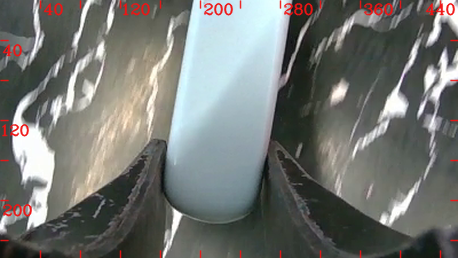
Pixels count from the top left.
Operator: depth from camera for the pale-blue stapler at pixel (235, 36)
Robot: 12.2 cm
